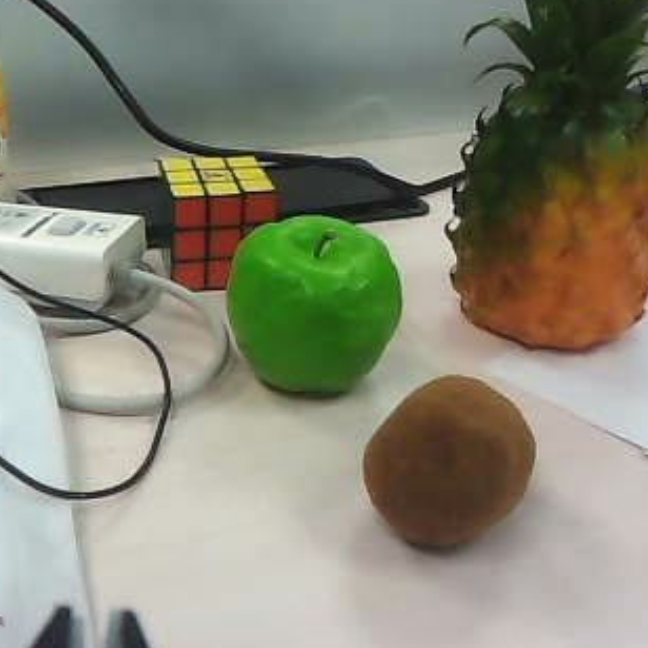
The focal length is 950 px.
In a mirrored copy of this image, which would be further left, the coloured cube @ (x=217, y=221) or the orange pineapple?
The orange pineapple.

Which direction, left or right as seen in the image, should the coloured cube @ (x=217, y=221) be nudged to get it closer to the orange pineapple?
Right.

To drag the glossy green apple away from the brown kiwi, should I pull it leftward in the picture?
Yes.

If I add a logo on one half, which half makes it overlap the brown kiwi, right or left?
Right.

